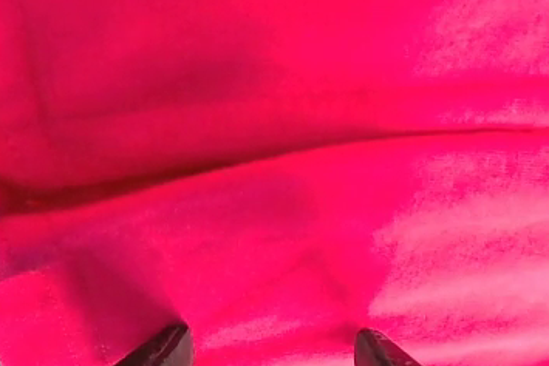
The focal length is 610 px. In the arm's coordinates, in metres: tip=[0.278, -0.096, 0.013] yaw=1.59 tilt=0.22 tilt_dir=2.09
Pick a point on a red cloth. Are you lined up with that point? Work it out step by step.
Red cloth: pixel (456, 121)
Going straight down, the gripper lands at: (268, 343)
Error right in the image: about 0.035 m
Error up in the image: about 0.058 m
Image right, in the arm's axes = (cos(yaw), sin(yaw)) = (cos(1.59), sin(1.59)) = (-0.019, 1.000)
Image up, in the arm's axes = (-sin(yaw), cos(yaw)) = (-1.000, -0.019)
Move = error right * image right + error up * image up = 0.035 * (-0.019, 1.000) + 0.058 * (-1.000, -0.019) = (-0.059, 0.034) m
New position = tip + move = (0.278, -0.096) + (-0.059, 0.034) = (0.219, -0.062) m
Distance to move = sqrt((-0.059)^2 + 0.034^2) = 0.068 m
Lined up (within 0.02 m)? 0.068 >= 0.02, so no
